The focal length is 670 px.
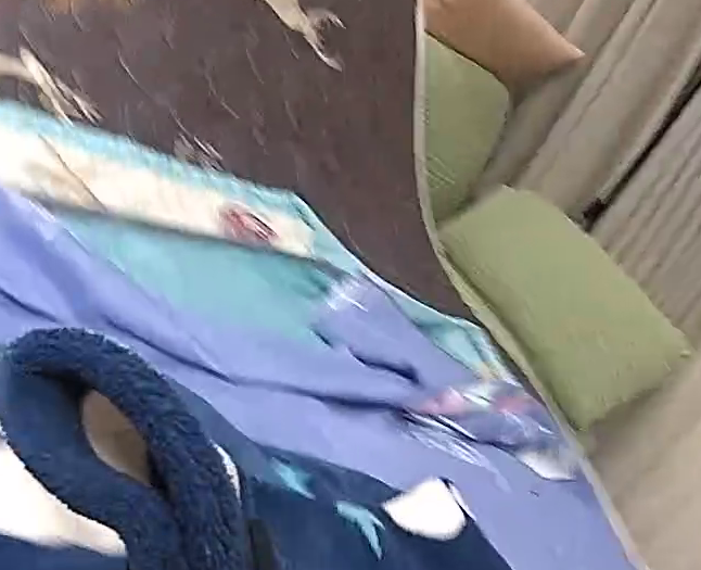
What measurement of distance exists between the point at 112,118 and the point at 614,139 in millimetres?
1148

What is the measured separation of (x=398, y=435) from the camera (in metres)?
0.510

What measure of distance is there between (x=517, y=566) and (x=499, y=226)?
1.010 meters

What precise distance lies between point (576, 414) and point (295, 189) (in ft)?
2.027

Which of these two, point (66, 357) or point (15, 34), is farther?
point (15, 34)

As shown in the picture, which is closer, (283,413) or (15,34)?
(283,413)

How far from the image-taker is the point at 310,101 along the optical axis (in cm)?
111.7

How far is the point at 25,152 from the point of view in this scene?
0.642 meters

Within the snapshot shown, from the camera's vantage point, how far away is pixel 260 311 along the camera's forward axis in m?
0.732

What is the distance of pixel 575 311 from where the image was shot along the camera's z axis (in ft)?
4.003

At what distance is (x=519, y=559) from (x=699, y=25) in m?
1.347

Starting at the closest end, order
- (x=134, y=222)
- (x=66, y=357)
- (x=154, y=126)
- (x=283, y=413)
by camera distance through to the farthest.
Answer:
1. (x=66, y=357)
2. (x=283, y=413)
3. (x=134, y=222)
4. (x=154, y=126)

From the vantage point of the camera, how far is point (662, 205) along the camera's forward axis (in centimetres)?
134.0

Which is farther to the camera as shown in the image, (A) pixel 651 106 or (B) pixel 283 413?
(A) pixel 651 106

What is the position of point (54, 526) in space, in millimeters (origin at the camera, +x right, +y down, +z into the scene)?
(-118, 98, 240)

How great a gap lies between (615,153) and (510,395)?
100.7 centimetres

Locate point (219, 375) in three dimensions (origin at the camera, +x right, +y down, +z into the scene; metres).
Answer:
(-0.103, 0.071, 0.517)

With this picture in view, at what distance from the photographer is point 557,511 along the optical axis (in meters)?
0.600

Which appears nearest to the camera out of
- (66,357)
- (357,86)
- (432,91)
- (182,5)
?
(66,357)

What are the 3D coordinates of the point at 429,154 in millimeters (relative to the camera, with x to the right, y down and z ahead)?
(171, -273, 1387)

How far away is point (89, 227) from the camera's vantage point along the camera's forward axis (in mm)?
645

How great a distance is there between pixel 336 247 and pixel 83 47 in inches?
17.84

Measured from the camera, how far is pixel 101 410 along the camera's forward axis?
99mm
